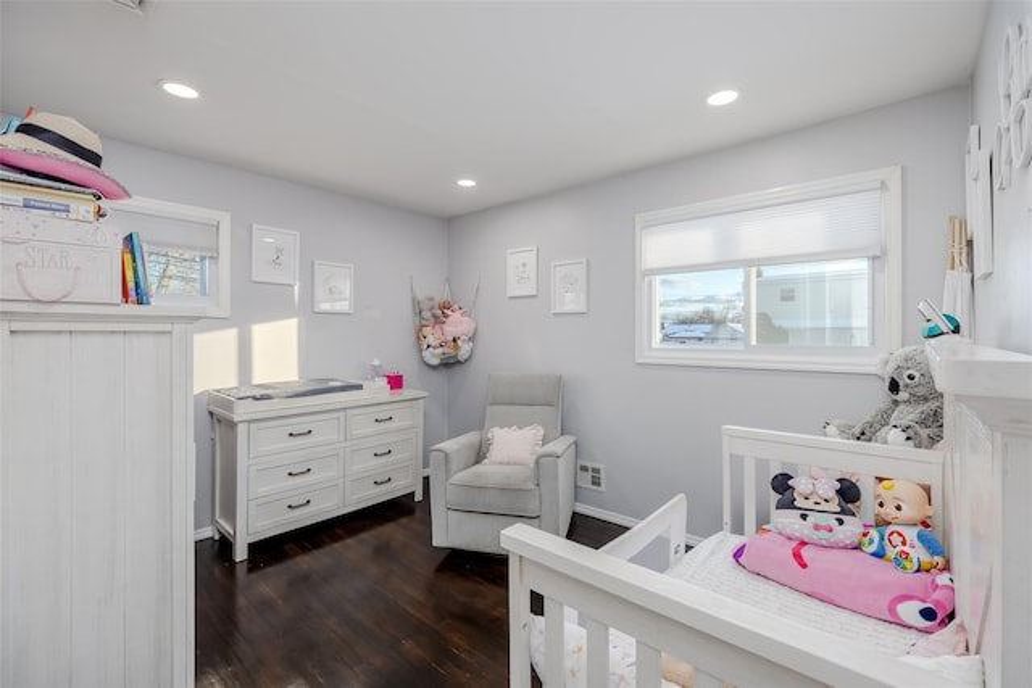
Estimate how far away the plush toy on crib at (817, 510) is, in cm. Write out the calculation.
Edges: (769, 524), (863, 524)
Actual span ≈ 33.3 cm
Apparent span = 863 - 769 = 94 px
Focal length ≈ 460 px
Depth = focal length · actual span / apparent span = 460 · 33.3 / 94 = 163.0 cm
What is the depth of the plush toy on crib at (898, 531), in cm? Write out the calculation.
Edges: (905, 480), (905, 572)
Actual span ≈ 30.0 cm
Apparent span = 572 - 480 = 92 px
Depth = focal length · actual span / apparent span = 460 · 30.0 / 92 = 150.0 cm
